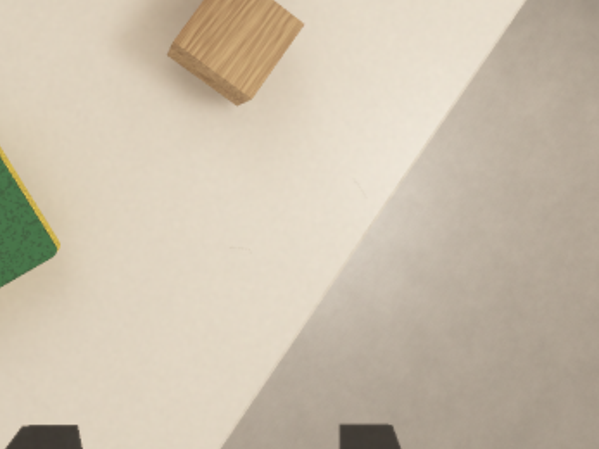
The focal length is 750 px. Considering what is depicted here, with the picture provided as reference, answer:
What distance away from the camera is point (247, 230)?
0.332m

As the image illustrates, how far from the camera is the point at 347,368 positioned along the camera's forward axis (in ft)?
3.985

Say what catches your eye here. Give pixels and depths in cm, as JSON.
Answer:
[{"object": "cube", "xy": [235, 38], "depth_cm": 28.7}]

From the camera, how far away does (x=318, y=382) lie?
3.952 ft

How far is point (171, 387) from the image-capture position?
0.329m

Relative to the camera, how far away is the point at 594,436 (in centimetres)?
133.3
